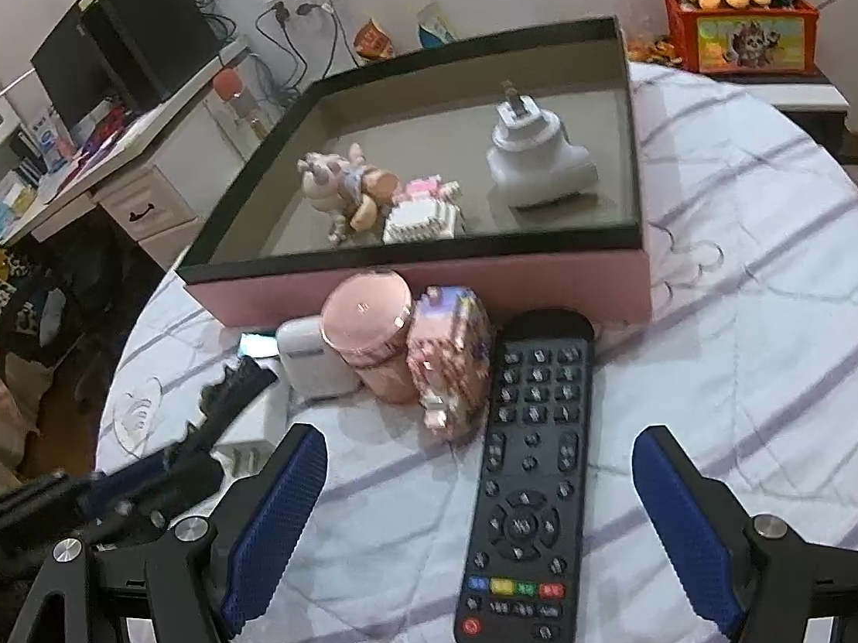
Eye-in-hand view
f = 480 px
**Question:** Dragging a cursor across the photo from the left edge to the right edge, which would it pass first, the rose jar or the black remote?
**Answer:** the rose jar

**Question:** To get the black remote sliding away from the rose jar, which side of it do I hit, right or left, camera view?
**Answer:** left

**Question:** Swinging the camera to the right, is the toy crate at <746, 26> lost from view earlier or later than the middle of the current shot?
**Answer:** later

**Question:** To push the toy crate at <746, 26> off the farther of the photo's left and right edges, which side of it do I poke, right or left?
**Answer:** right

